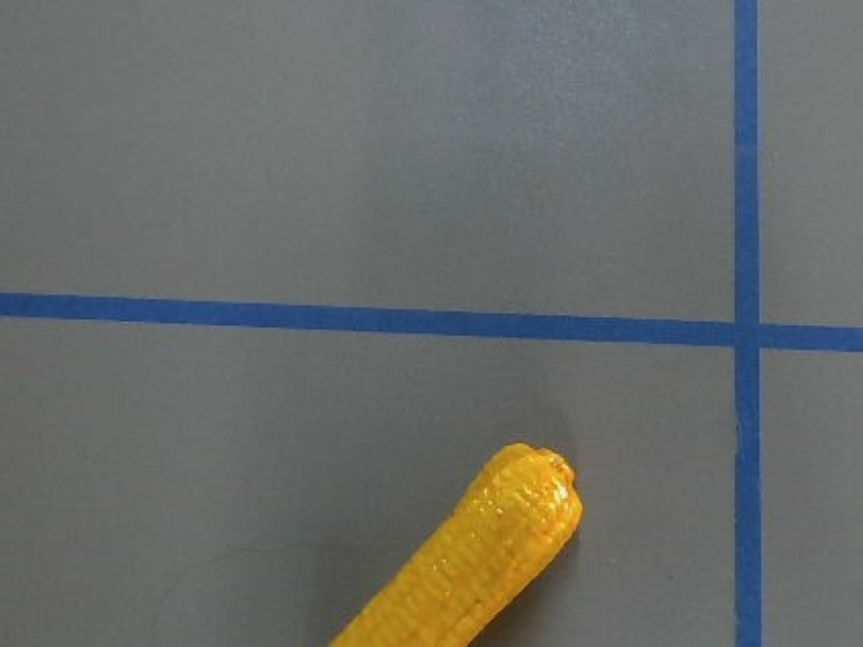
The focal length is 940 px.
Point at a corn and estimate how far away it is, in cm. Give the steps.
Position in the image: (515, 513)
Edges: (407, 561), (481, 625)
Apparent size = sqrt((481 - 407)**2 + (625 - 561)**2) = 98 px
Real size ~ 3.4 cm
Depth = focal length * real size / apparent size = 940 * 3.4 / 98 = 32.6 cm
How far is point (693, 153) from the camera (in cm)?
40.1
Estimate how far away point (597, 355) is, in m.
0.383
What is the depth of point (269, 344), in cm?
38.9
